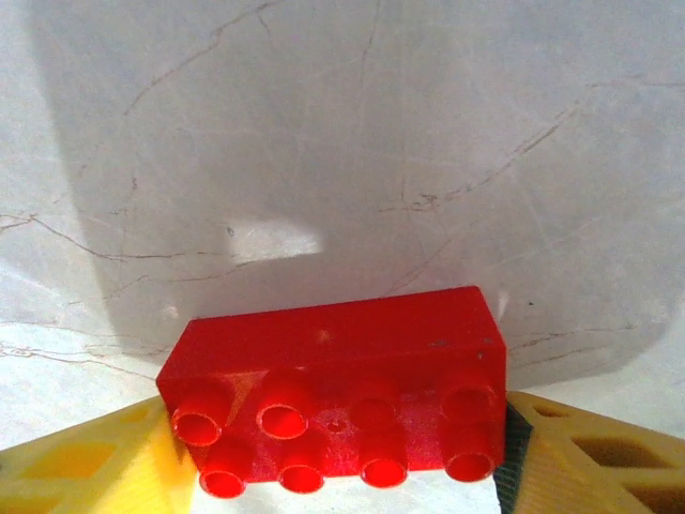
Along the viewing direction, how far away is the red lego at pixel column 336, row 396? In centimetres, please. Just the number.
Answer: 7.8
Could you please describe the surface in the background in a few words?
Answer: Pale grey, marble-like surface with dark veins
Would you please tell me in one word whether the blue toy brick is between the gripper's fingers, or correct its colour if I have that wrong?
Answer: Red
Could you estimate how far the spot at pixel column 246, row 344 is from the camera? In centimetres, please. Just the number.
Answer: 8.3
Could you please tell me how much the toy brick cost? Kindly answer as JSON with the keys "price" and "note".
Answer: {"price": null, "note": "The price can't be told from the photo."}
